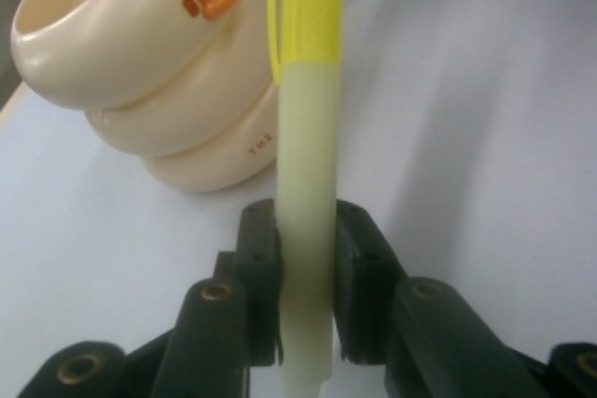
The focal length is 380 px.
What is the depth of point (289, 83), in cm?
8.2
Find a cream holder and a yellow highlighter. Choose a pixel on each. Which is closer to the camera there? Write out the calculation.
Cream holder: pixel (161, 71), depth ≈ 12.7 cm
Yellow highlighter: pixel (307, 60), depth ≈ 8.0 cm
Depths: 8.0 < 12.7
Answer: yellow highlighter
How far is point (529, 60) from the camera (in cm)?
14.9
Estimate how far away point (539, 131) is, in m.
0.14
